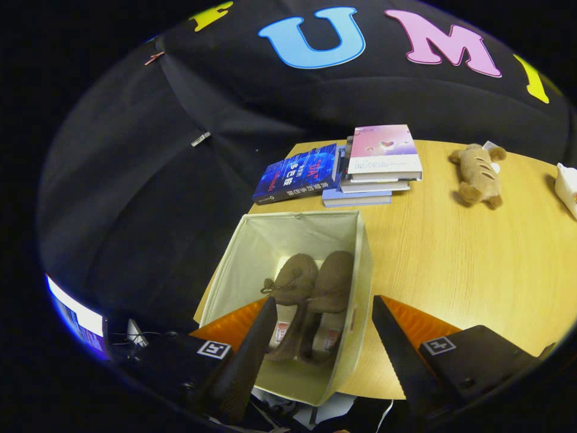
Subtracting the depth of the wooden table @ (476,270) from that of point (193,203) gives 64.0 cm.
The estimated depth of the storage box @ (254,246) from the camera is 34.2 cm.
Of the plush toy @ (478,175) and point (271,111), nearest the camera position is the plush toy @ (478,175).
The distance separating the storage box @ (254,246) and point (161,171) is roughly 72.5 cm.
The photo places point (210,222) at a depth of 92.1 cm.
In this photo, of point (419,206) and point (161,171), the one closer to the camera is point (419,206).
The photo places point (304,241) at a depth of 33.1 cm.
